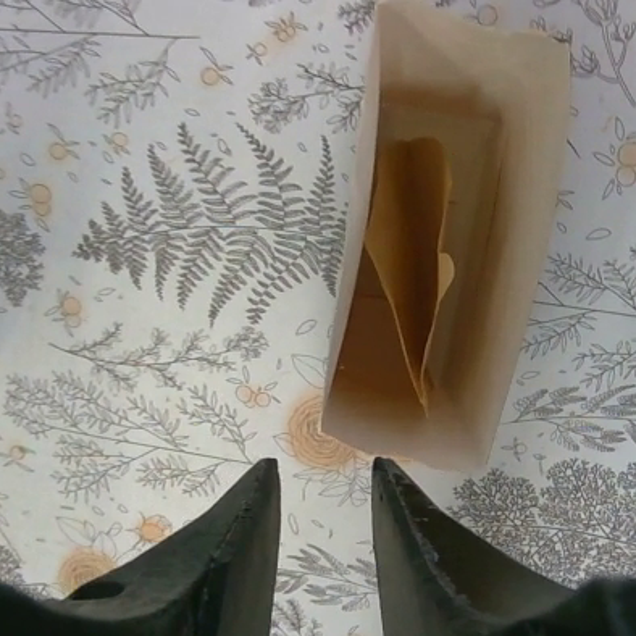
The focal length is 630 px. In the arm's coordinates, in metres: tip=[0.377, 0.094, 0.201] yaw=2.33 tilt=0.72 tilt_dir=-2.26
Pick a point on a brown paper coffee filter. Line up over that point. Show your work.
Brown paper coffee filter: pixel (414, 178)
Where the gripper would land: (364, 375)
Offset right in the image ≈ 0.024 m
Offset up in the image ≈ 0.094 m
Image right, in the arm's axes = (cos(yaw), sin(yaw)) = (cos(2.33), sin(2.33)) = (-0.688, 0.725)
Image up, in the arm's axes = (-sin(yaw), cos(yaw)) = (-0.725, -0.688)
Move = offset right × image right + offset up × image up = 0.024 × (-0.688, 0.725) + 0.094 × (-0.725, -0.688) = (-0.085, -0.047) m
Target = tip + move = (0.377, 0.094) + (-0.085, -0.047) = (0.292, 0.047) m
Distance to move = √((-0.085)² + (-0.047)²) = 0.097 m
Lined up already (within 0.02 m)? 0.097 ≥ 0.02, so no
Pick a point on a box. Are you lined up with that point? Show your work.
Box: pixel (439, 278)
Where the gripper would land: (364, 375)
Offset right in the image ≈ 0.032 m
Offset up in the image ≈ 0.048 m
Image right, in the arm's axes = (cos(yaw), sin(yaw)) = (cos(2.33), sin(2.33)) = (-0.688, 0.725)
Image up, in the arm's axes = (-sin(yaw), cos(yaw)) = (-0.725, -0.688)
Move = offset right × image right + offset up × image up = 0.032 × (-0.688, 0.725) + 0.048 × (-0.725, -0.688) = (-0.057, -0.010) m
Target = tip + move = (0.377, 0.094) + (-0.057, -0.010) = (0.320, 0.084) m
Distance to move = √((-0.057)² + (-0.010)²) = 0.058 m
Lined up (within 0.02 m)? 0.058 ≥ 0.02, so no
